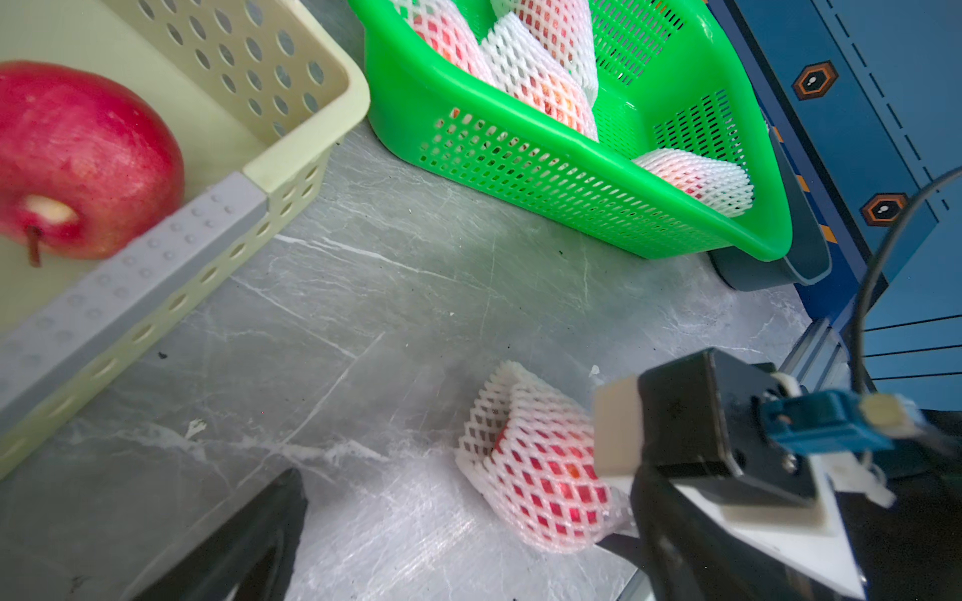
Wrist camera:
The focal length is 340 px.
The bare red apple, left of the hand or right of it?
=> I'd say left.
Using the camera on the wrist, should the hand be nudged up or down to point right at the bare red apple?
=> Up, in the camera frame.
Still short of the bare red apple after the jaws advance 70 mm straight ahead? Return a boolean.
=> false
